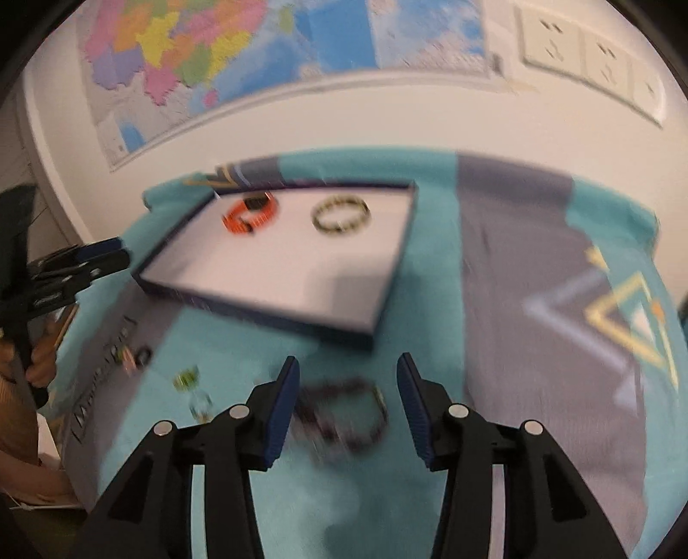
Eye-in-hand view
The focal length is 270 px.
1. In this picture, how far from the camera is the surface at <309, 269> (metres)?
Approximately 0.233 metres
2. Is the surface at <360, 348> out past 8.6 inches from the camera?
No
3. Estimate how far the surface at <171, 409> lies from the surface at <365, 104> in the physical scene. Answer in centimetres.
Approximately 39.2 centimetres
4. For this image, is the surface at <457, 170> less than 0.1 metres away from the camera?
No
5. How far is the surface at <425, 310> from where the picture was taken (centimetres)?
Approximately 18.6 centimetres
